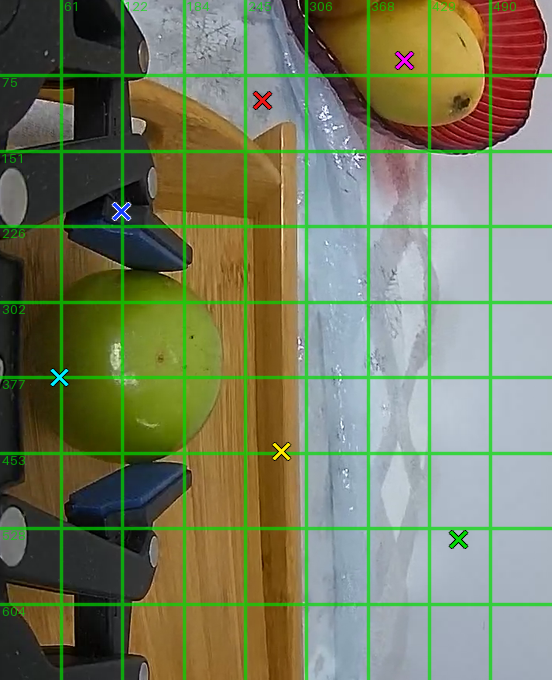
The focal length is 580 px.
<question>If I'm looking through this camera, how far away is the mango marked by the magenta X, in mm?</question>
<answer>277 millimetres</answer>
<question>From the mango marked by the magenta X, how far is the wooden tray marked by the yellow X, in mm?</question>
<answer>212 millimetres</answer>
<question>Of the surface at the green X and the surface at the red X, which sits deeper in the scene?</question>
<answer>the surface at the green X</answer>
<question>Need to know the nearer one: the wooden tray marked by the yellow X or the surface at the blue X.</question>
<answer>the surface at the blue X</answer>
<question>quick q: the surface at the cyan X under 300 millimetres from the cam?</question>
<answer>yes</answer>
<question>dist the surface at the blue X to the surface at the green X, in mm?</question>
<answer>561 millimetres</answer>
